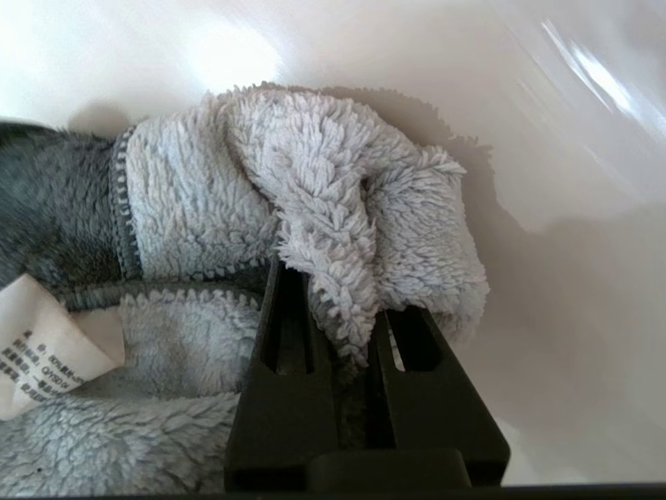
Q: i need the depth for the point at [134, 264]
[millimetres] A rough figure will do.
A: The camera is separated from the point at [134, 264] by 113 millimeters.
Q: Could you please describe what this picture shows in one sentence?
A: A black gripper is pinching a fluffy light and dark grey cloth with a white printed tag, above a shiny white surface.
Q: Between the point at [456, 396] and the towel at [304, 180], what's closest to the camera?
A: For the point at [456, 396] versus the towel at [304, 180], closer to the camera is the point at [456, 396].
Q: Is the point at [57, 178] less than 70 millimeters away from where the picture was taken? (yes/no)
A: No
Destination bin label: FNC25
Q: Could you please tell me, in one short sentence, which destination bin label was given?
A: The destination bin label is FNC25.
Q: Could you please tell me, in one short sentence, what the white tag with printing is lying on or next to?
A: The white tag is next to the fluffy grey fabric.
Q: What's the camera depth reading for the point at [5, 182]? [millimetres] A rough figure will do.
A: The depth at the point at [5, 182] is 115 millimeters.
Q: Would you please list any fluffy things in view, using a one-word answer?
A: Towel
